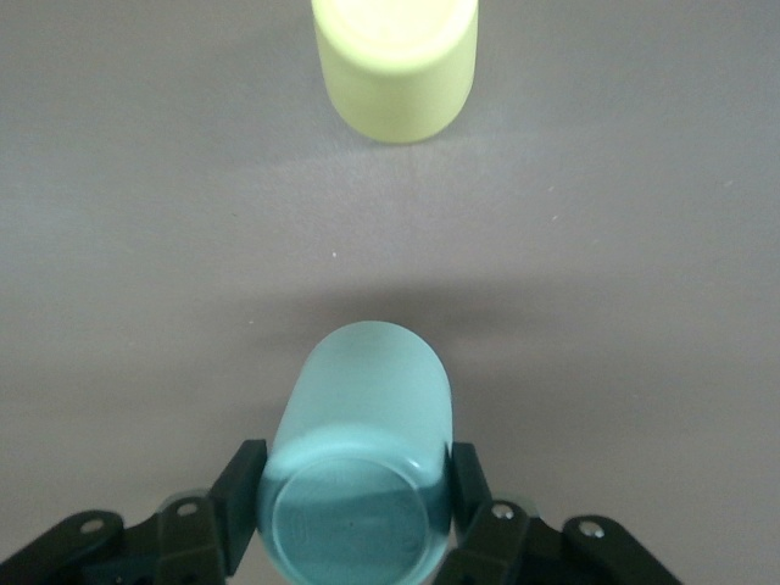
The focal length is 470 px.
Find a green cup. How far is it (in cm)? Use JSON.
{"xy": [362, 463], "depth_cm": 13.0}
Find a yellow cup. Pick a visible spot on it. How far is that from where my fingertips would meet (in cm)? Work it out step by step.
Where the fingertips would meet: at (362, 466), depth ≈ 16.4 cm
Yellow cup: at (393, 62), depth ≈ 15.8 cm
Ahead = object depth - fingertip depth = 15.8 - 16.4 = -0.6 cm
Right of the fingertips ≈ 1.1 cm
Down from the fingertips ≈ -13.8 cm
Total distance = √(ahead² + right² + down²) = √((-0.6)² + 1.1² + (-13.8)²) = 13.9 cm
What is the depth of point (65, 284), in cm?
25.0
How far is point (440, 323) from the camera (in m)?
0.247
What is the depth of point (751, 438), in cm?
24.9
